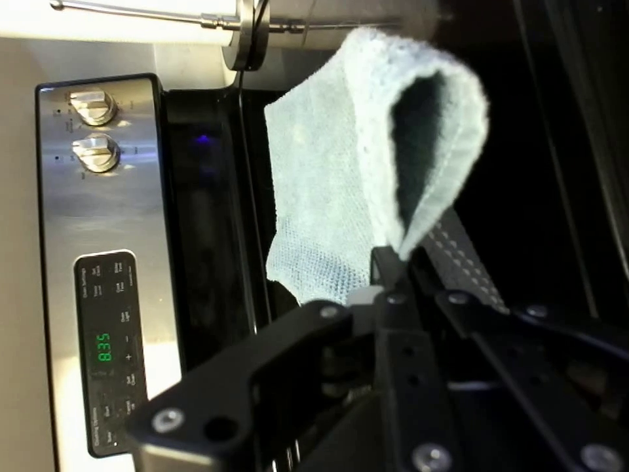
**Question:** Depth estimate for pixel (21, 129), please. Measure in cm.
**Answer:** 70.2 centimetres

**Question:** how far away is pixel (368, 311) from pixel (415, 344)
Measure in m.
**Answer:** 0.029 metres

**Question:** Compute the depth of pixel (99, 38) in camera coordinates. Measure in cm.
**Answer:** 60.3 centimetres

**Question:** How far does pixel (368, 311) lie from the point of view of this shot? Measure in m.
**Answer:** 0.129 metres

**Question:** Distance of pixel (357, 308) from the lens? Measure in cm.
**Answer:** 13.3 centimetres

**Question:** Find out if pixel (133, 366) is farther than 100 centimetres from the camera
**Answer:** no

